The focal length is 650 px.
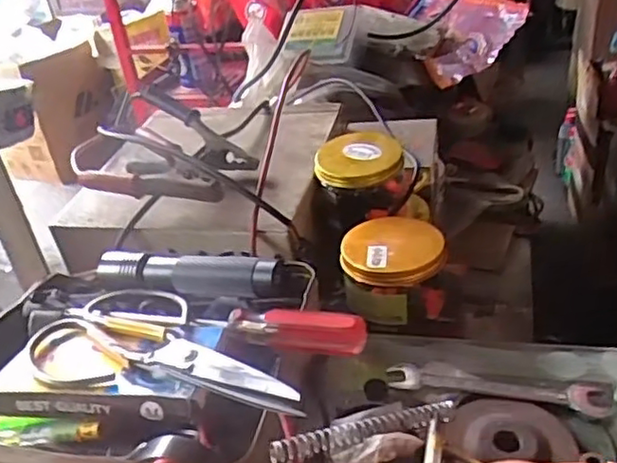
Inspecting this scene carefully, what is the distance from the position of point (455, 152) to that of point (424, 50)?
0.602ft

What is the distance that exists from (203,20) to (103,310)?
1.091 metres

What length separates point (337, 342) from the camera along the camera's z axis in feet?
1.362

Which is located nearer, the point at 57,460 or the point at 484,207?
the point at 57,460

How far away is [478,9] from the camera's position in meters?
1.070

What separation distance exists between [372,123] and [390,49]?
0.351m

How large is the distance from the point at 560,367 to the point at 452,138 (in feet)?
1.919

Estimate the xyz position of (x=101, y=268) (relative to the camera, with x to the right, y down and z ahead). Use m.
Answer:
(-0.166, 0.030, 0.522)

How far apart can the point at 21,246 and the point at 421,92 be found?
0.636m

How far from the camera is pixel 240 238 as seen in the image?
0.561 m

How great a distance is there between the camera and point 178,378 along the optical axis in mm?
394

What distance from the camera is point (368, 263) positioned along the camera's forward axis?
1.682 feet

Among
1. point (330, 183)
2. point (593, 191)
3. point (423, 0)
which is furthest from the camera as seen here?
point (593, 191)

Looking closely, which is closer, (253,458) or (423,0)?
(253,458)

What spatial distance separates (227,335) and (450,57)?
734 millimetres

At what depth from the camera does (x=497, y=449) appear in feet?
1.343

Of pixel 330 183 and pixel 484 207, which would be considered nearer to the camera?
pixel 330 183

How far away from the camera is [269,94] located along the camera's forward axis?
0.964 m

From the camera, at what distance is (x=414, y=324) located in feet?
1.737

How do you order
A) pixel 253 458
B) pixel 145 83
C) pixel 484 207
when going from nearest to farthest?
pixel 253 458 → pixel 484 207 → pixel 145 83

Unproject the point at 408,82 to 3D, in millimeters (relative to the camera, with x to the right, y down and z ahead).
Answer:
(152, -226, 986)

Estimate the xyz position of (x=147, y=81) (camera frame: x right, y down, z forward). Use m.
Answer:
(-0.332, -0.310, 1.341)

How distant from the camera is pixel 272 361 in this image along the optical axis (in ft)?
1.513
